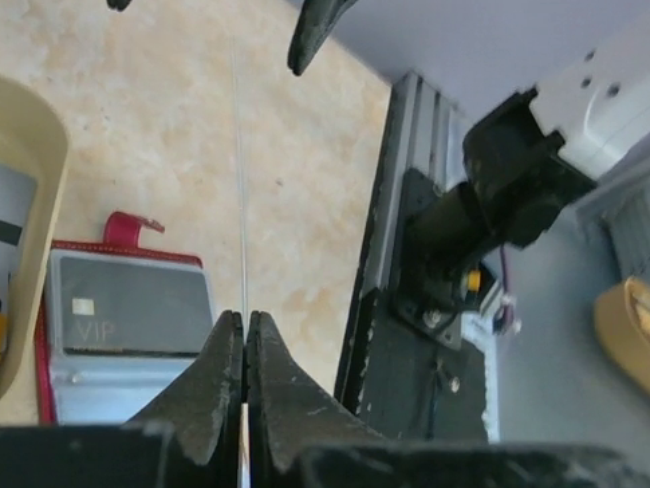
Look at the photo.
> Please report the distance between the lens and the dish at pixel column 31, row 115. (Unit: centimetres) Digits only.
29.2
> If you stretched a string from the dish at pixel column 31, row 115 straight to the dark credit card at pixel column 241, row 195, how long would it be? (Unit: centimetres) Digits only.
16.2
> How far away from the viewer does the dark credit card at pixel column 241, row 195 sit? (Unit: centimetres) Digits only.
41.8
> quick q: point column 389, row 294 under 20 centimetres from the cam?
No
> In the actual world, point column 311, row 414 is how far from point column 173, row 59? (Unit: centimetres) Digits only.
42.3
